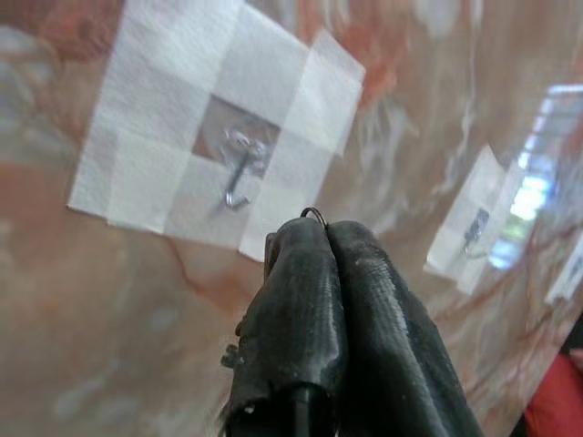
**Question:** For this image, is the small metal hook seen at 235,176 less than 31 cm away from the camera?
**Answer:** Yes.

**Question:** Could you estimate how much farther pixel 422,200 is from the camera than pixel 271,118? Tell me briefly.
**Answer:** Looks like 8.1 cm.

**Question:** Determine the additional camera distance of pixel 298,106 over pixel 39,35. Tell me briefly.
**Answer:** By about 5.3 cm.

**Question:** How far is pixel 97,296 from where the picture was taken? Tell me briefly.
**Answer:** 14.2 cm.

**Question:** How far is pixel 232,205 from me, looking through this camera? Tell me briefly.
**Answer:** Approximately 16.0 cm.

